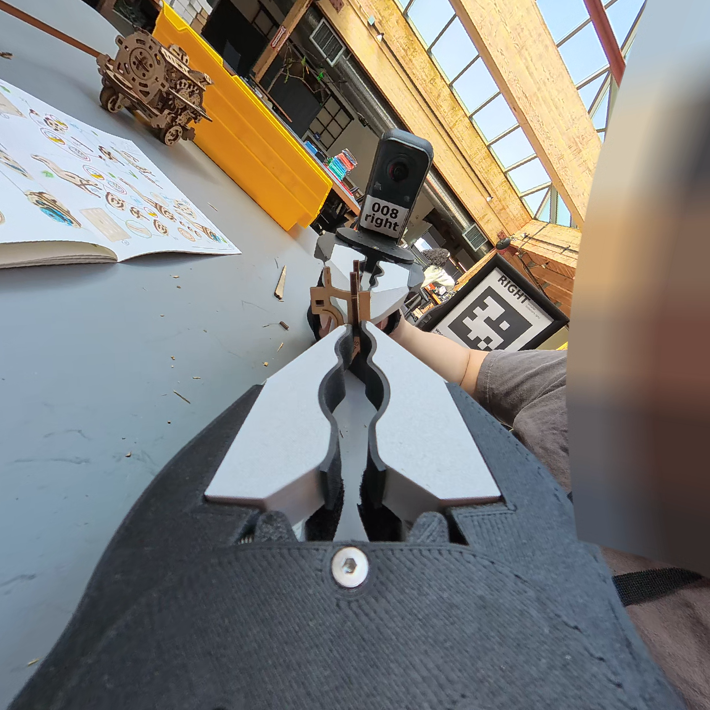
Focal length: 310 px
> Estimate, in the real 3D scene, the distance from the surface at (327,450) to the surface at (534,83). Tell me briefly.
Close to 4877 millimetres.
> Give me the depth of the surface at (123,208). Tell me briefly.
That's 206 millimetres.
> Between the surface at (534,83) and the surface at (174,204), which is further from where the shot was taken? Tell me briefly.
the surface at (534,83)
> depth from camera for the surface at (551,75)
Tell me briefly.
Close to 3316 millimetres.
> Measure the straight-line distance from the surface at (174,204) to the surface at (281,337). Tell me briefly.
My estimate is 155 millimetres.
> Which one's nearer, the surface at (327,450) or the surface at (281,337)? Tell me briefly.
The surface at (327,450).
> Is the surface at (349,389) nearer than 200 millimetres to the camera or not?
no
